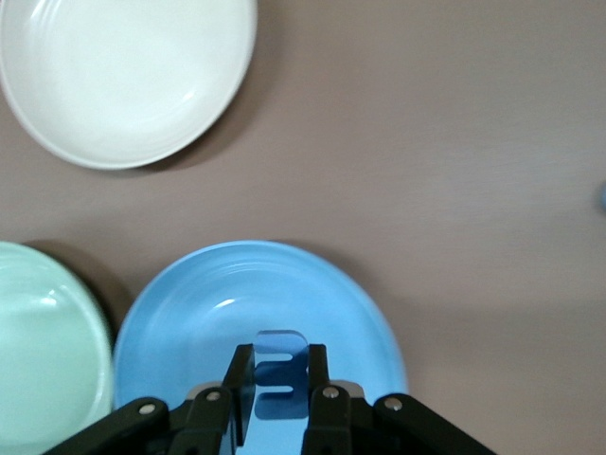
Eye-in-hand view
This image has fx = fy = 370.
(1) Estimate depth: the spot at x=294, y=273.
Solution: The spot at x=294, y=273 is at a depth of 9.6 inches.
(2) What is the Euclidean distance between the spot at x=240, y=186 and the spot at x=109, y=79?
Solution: The spot at x=240, y=186 and the spot at x=109, y=79 sit about 5.2 inches from each other.
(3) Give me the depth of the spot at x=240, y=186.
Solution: The camera is separated from the spot at x=240, y=186 by 10.8 inches.
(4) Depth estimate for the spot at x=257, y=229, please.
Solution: In this image, the depth of the spot at x=257, y=229 is roughly 10.6 inches.
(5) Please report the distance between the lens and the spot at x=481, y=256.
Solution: The spot at x=481, y=256 appears at a camera distance of 9.8 inches.
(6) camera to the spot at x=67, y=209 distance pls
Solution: Seen from the camera, the spot at x=67, y=209 lies at a depth of 11.5 inches.
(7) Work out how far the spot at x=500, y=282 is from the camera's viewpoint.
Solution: The depth at the spot at x=500, y=282 is 9.8 inches.
